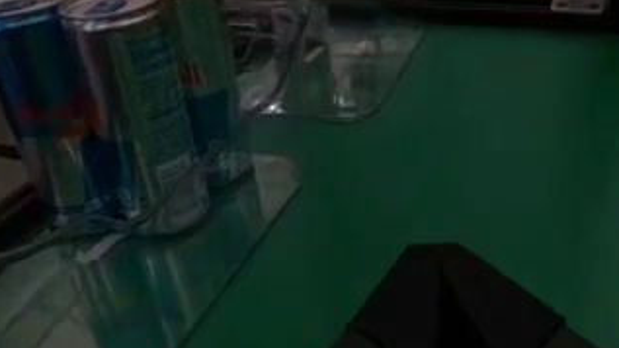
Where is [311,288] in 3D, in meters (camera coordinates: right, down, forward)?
(0.002, 0.060, 0.338)

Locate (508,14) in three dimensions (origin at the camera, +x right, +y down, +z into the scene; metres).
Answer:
(0.204, -0.163, 0.628)

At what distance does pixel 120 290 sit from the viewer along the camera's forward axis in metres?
0.355

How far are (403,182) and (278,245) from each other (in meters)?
0.095

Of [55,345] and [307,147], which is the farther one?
[307,147]

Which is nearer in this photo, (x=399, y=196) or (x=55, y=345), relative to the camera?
(x=55, y=345)

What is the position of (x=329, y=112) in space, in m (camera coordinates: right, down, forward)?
(0.017, -0.049, 0.503)

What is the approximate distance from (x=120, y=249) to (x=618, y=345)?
27.6 cm

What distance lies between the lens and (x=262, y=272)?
13.91 inches

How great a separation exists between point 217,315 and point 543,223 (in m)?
0.190

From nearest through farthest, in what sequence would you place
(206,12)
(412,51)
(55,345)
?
(55,345) → (206,12) → (412,51)

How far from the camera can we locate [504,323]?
0.236 feet

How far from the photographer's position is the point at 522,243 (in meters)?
0.348

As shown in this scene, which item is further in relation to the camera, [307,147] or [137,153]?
[307,147]

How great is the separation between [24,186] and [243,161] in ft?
0.465

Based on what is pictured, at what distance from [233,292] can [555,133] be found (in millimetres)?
257

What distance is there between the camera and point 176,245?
38.3 centimetres

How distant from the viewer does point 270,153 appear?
45.9 centimetres

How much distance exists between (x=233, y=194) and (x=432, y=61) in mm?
252

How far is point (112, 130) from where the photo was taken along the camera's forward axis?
35.4 cm

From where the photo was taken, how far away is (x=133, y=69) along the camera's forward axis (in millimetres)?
336

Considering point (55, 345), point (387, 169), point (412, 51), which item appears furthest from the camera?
point (412, 51)

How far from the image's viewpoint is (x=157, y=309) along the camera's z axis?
338mm
